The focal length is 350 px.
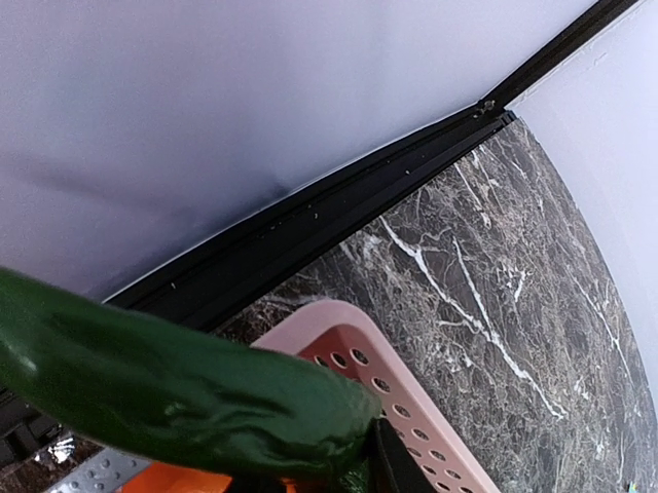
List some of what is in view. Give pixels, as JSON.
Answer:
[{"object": "pink basket", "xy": [411, 380]}]

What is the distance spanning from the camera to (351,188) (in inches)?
11.93

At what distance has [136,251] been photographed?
0.183 m

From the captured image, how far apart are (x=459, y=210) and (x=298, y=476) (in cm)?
26.7

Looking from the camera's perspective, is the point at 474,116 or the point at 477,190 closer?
the point at 477,190

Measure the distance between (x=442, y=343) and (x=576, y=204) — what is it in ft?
1.216

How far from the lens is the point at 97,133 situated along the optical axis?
0.094 m

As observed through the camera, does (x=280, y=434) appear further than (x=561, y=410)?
No

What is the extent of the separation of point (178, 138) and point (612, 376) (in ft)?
1.796

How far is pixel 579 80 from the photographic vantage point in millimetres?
365

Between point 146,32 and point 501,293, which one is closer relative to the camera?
point 146,32

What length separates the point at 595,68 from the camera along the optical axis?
1.108 feet

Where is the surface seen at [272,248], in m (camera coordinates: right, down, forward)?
(-0.034, 0.000, 0.257)

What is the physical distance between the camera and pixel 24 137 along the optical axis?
71mm

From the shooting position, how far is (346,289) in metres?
0.219

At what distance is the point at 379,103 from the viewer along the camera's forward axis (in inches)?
9.09

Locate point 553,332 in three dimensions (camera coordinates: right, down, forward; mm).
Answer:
(241, 87, 301)

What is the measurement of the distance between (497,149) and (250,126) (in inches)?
12.42
